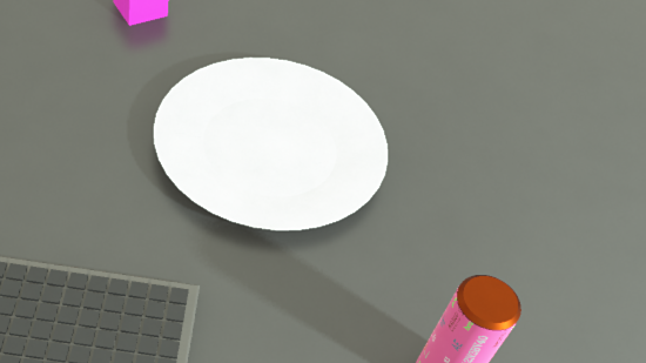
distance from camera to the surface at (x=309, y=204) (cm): 87.5
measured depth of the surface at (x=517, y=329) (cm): 83.4
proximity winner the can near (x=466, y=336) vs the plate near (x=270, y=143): can
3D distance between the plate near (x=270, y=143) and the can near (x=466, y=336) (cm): 34.7
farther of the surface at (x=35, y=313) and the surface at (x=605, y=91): surface at (x=605, y=91)
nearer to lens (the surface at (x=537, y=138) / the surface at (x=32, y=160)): surface at (x=32, y=160)
